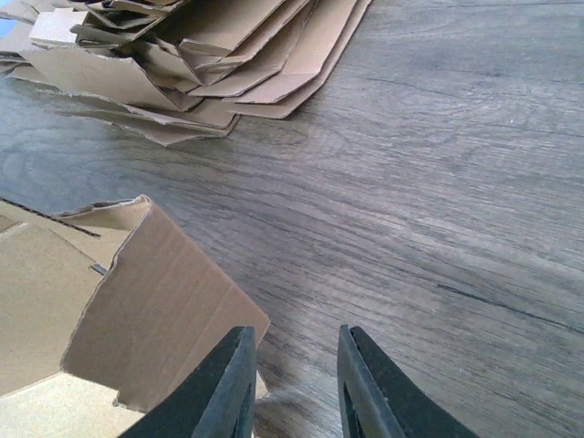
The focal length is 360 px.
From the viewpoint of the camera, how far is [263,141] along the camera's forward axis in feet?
0.920

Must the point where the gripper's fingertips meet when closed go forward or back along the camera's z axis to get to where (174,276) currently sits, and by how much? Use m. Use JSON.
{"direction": "forward", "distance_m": 0.022}

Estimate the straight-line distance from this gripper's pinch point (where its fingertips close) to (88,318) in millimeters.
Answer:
57

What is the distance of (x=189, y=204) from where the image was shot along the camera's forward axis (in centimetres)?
27.3

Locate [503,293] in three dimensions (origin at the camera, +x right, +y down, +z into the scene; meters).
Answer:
(0.106, 0.037, 0.175)

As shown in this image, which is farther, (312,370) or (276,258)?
(276,258)

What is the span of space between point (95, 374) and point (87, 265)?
0.192 ft

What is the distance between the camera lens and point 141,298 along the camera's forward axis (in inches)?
4.24

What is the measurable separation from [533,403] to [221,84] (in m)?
0.291

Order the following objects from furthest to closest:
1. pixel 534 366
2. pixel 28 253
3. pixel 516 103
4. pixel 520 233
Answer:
pixel 516 103 > pixel 520 233 > pixel 534 366 > pixel 28 253

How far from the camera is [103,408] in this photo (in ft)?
0.649

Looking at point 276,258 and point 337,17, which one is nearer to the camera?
point 276,258

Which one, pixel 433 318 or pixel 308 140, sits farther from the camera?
pixel 308 140

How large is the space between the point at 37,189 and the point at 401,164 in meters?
0.344

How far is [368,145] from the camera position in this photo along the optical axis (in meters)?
0.246

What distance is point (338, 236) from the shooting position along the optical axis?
0.219m

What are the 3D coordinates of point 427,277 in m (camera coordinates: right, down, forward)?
(0.074, 0.032, 0.190)

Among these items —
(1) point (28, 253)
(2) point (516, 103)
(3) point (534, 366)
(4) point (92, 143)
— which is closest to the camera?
(1) point (28, 253)

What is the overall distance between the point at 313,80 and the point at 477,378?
23.1 centimetres

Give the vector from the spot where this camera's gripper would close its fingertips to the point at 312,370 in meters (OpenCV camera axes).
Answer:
(0.010, 0.045, 0.091)

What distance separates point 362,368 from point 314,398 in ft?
0.403

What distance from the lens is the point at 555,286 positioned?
169 mm

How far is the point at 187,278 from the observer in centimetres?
12.2

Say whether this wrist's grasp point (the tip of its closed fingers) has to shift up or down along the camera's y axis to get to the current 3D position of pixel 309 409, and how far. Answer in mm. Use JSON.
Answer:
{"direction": "down", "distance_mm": 61}

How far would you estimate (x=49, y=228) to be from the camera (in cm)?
12.5

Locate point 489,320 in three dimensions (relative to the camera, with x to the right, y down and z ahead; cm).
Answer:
(9.7, 4.9, 17.1)

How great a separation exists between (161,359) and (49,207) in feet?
0.937
